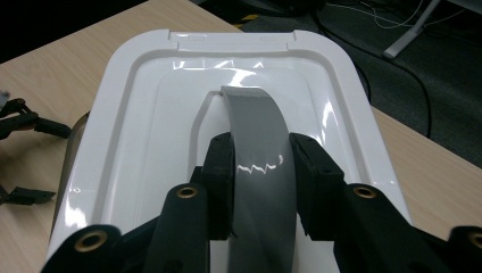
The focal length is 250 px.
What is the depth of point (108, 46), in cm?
47.5
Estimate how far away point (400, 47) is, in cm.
150.6
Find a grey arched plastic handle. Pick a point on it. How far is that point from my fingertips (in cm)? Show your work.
Where the fingertips would meet: at (260, 150), depth ≈ 11.2 cm
Grey arched plastic handle: at (262, 241), depth ≈ 7.7 cm
Forward = object depth − fingertip depth = 7.7 − 11.2 = -3.5 cm
Right of the fingertips ≈ -0.2 cm
Down from the fingertips ≈ 2.7 cm
Straight-line distance = √(forward² + right² + down²) = √((-3.5)² + (-0.2)² + 2.7²) = 4.4 cm
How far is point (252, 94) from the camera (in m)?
0.107
